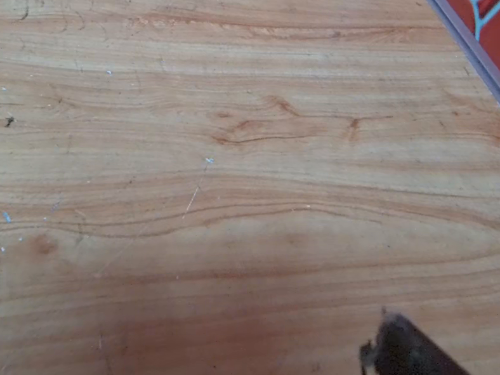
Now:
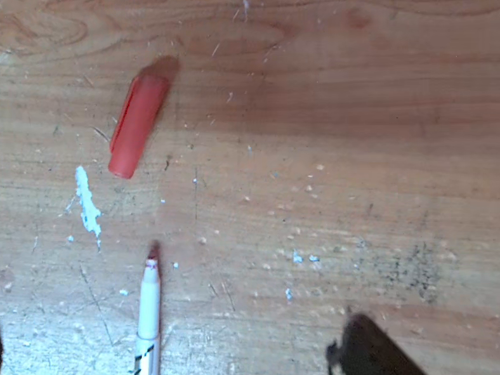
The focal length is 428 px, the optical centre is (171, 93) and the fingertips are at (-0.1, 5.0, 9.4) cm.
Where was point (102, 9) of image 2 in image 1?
out of view
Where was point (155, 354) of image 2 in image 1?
out of view
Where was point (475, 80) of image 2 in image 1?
[161, 301]
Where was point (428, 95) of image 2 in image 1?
[113, 322]
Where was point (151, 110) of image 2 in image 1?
out of view
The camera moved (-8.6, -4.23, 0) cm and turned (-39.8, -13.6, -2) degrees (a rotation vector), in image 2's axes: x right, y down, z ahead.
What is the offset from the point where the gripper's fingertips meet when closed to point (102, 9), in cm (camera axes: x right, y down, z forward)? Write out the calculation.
Same point in image 1: out of view, so can't triangulate
Depth by eye ≈ 18.6 cm
Right of the camera ≈ -3.0 cm
Down from the camera ≈ -3.4 cm
From the fingertips = (right, down, depth) - fingertips = (-3.0, -3.4, 18.6) - (-0.1, 5.0, 9.4) = (-2.9, -8.4, 9.2) cm
Between the fingers? no
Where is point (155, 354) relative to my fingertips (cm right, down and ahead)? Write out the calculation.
Same point in image 1: out of view, so can't triangulate
Depth by eye ≈ 17.6 cm
Right of the camera ≈ -0.7 cm
Down from the camera ≈ 10.1 cm
From the fingertips = (right, down, depth) - fingertips = (-0.7, 10.1, 17.6) - (-0.1, 5.0, 9.4) = (-0.6, 5.1, 8.2) cm
Between the fingers? no
